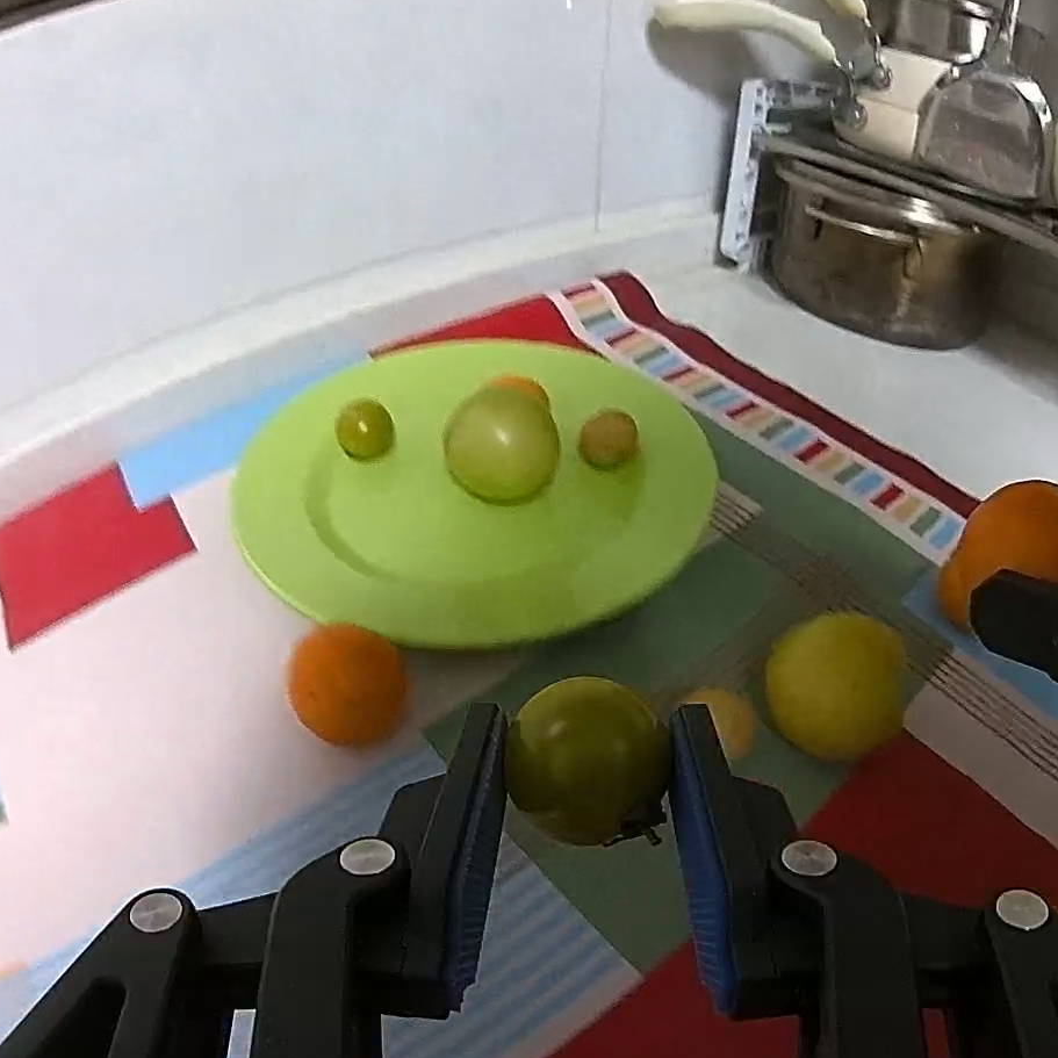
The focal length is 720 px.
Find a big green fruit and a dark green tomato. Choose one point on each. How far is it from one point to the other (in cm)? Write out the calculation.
Big green fruit: pixel (499, 448), depth ≈ 29.3 cm
Dark green tomato: pixel (587, 756), depth ≈ 10.4 cm
Gap across the image ≈ 8.0 cm
Depth gap = 29.3 − 10.4 = 18.9 cm
Total distance = √(gap across the image² + depth gap²) = √(8.0² + 18.9²) = 20.5 cm
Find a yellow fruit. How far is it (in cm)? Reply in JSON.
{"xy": [836, 684], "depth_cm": 20.8}
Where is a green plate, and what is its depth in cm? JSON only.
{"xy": [387, 556], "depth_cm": 29.0}
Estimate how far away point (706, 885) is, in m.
0.080
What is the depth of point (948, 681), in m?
0.259
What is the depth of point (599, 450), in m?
0.329
